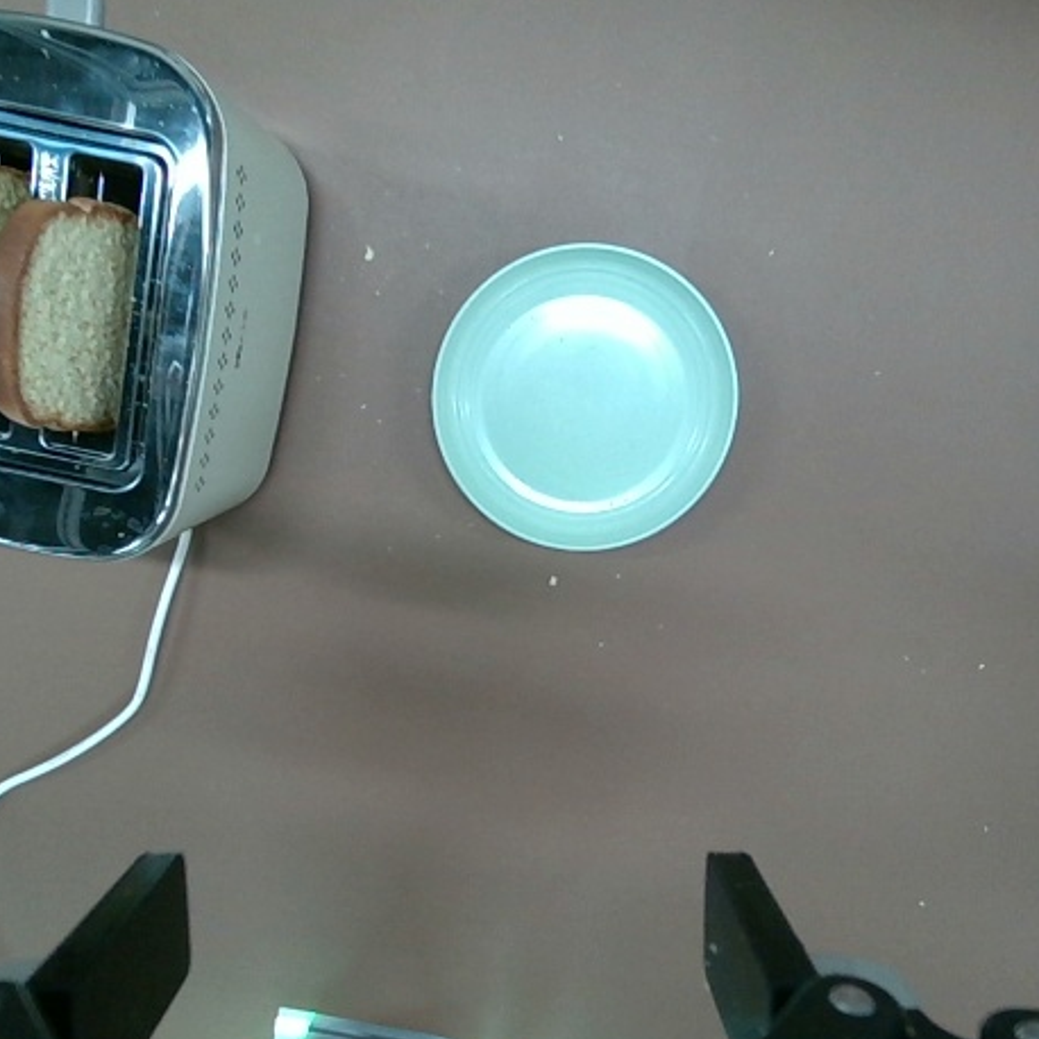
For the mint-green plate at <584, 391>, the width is 0.197 m.
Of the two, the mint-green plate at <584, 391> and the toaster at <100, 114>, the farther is the mint-green plate.
